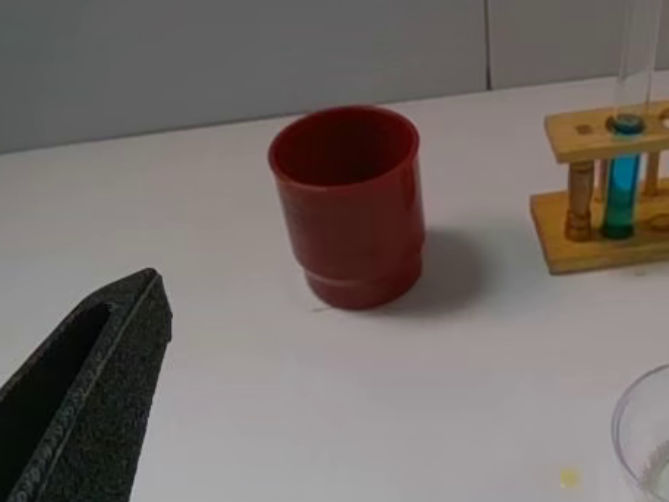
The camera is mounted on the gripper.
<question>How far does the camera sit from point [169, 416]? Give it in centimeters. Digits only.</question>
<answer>50.5</answer>
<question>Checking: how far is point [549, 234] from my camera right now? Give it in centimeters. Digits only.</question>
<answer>55.6</answer>
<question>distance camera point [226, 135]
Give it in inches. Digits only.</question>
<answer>27.8</answer>
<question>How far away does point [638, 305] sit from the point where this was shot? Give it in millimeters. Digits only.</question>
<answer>514</answer>
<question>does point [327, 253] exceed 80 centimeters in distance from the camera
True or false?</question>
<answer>false</answer>
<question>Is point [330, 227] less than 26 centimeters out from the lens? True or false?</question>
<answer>false</answer>
